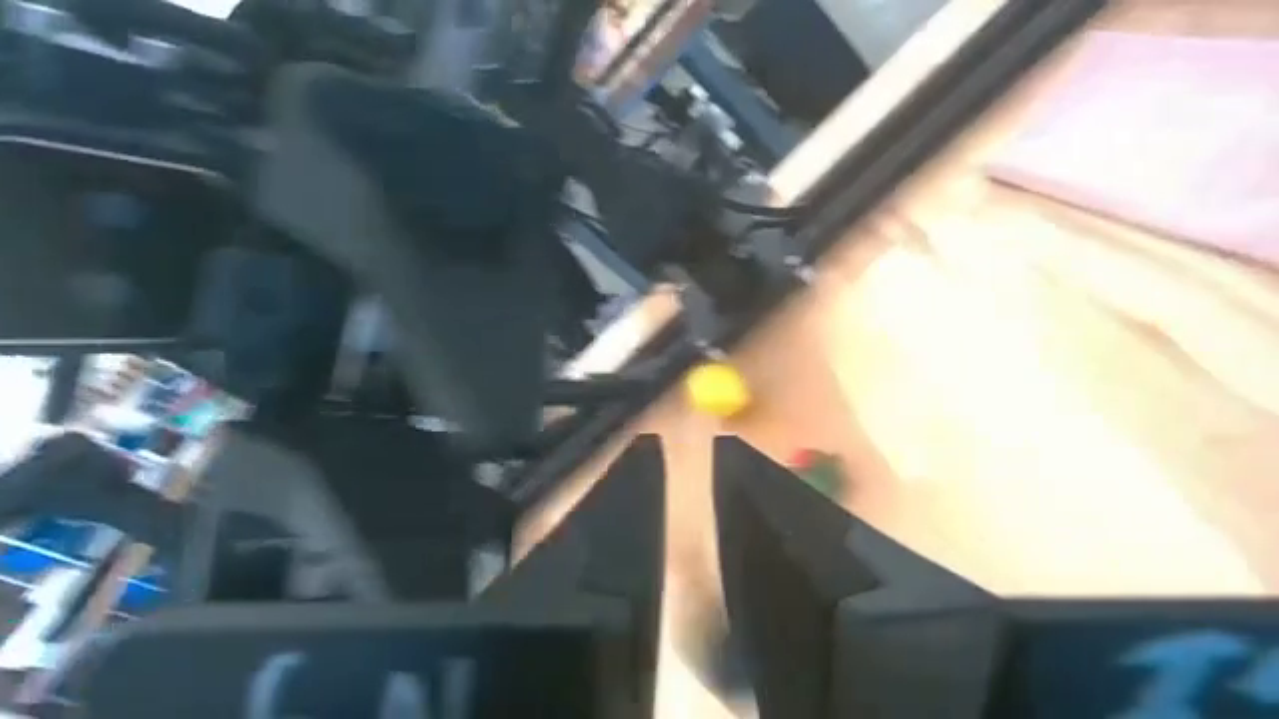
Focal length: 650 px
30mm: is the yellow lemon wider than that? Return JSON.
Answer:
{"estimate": true}
